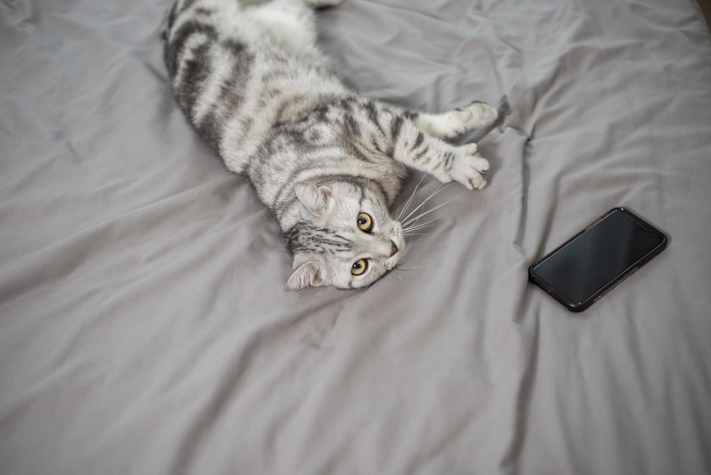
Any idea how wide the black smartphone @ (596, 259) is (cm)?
About 6.8 centimeters, judging by the image.
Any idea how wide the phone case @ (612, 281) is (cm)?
About 6.7 centimeters, judging by the image.
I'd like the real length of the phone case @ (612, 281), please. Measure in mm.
Around 136 millimeters long.
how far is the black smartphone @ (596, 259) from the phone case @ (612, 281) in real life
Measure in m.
0.031 meters
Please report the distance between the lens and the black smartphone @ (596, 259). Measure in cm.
The camera is 57.2 centimeters from the black smartphone @ (596, 259).
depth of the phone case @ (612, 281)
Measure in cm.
About 55.2 centimeters from the camera.
